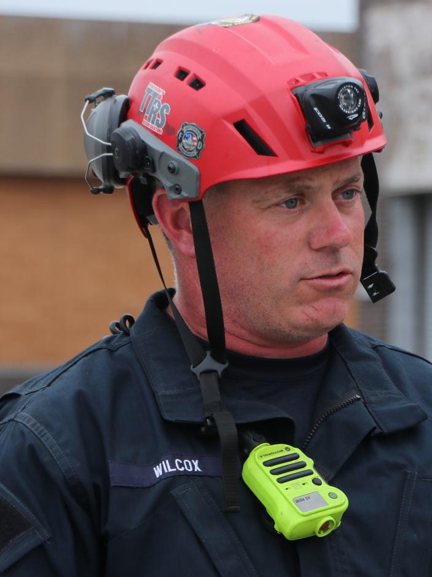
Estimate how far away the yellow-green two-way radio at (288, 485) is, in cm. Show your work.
Opposite edges: (252, 448), (332, 532)
True size ~ 16.4 cm
Size in pixels = sqrt((332 - 252)**2 + (532 - 448)**2) = 116 px
Focal length ~ 3380 px
Depth = focal length * true size / size in pixels = 3380 * 16.4 / 116 = 477.9 cm
